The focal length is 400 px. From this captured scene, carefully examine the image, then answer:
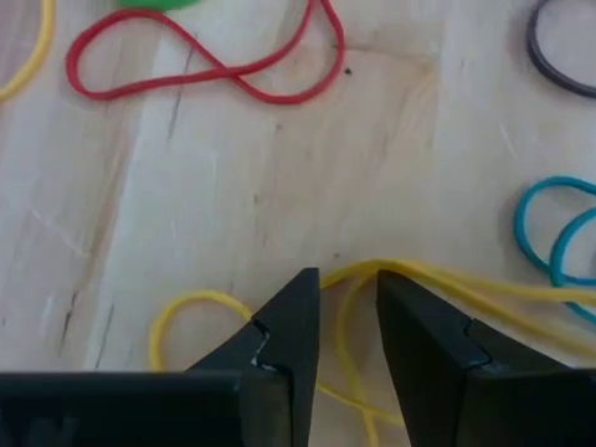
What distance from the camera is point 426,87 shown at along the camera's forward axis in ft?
0.331

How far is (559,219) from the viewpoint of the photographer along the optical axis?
0.301ft

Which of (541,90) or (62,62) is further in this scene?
(62,62)

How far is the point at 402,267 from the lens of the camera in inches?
3.77

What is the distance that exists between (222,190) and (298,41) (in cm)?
4.5

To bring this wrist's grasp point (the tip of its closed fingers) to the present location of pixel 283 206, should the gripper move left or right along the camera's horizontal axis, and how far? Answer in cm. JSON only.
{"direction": "left", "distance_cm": 1.9}

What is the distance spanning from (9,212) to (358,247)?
0.314 feet

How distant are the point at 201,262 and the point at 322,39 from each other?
66 mm

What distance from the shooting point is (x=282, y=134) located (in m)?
0.105

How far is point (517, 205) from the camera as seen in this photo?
0.094 metres

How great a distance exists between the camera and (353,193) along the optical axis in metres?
0.100

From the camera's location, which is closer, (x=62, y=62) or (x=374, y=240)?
(x=374, y=240)

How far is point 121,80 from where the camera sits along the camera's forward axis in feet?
0.379

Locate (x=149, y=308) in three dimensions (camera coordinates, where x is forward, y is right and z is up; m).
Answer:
(0.104, -0.037, -0.021)

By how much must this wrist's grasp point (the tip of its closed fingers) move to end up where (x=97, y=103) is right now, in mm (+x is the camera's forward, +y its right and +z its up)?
(5, -71, 51)

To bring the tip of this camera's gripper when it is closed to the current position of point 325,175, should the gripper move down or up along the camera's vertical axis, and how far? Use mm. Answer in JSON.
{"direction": "up", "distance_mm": 30}

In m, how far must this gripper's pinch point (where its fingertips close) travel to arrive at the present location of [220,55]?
0.074

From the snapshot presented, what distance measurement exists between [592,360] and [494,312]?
24 millimetres

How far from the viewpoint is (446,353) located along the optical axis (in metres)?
0.065

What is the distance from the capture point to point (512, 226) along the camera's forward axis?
9.4cm

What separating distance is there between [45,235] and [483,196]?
0.114m

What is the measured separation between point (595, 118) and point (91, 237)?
0.428 ft

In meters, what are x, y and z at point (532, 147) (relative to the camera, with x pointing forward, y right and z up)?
(0.095, 0.057, 0.019)

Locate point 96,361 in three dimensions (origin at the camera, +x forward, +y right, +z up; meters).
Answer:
(0.105, -0.051, -0.035)
